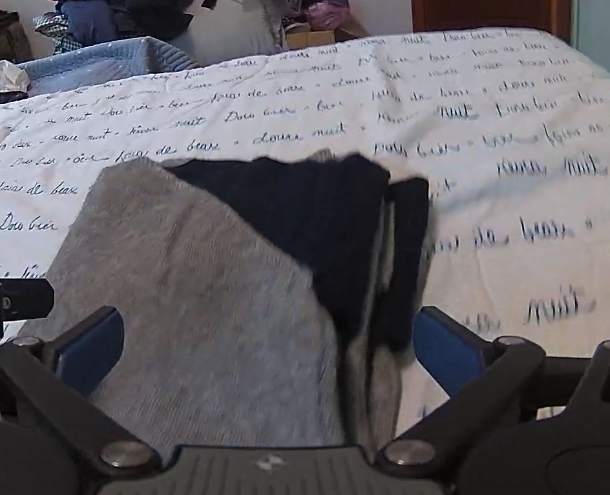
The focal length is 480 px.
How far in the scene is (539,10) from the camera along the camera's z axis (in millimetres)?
2109

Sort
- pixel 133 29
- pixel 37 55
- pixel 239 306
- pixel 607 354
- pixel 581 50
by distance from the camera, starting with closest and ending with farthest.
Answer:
pixel 607 354 < pixel 239 306 < pixel 581 50 < pixel 133 29 < pixel 37 55

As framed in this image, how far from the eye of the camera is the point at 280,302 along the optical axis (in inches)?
8.87

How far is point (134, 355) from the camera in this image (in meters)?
0.217

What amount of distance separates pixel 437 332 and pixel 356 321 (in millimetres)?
107

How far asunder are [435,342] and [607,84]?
1.608 feet

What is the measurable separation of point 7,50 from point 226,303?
110.24 inches

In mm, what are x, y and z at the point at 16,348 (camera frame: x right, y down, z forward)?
(-55, 21, 80)

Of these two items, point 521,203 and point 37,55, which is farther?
point 37,55

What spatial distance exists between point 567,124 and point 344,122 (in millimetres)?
218

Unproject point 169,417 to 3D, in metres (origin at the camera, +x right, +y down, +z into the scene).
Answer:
(-0.056, 0.074, 0.191)

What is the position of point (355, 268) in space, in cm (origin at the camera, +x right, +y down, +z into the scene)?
(2.5, 1.0, 24.0)

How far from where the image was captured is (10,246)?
14.39 inches

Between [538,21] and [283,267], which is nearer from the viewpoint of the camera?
[283,267]

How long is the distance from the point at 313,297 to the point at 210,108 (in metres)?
0.398

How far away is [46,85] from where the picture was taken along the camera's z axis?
0.986 metres

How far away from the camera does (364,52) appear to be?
24.19 inches

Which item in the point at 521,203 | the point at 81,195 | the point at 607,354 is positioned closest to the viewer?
the point at 607,354

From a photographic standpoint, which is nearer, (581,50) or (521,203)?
(521,203)

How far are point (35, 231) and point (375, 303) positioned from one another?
309 mm

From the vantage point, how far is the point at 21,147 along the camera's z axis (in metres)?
0.558

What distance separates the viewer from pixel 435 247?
11.72 inches

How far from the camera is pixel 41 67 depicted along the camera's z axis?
1022 mm
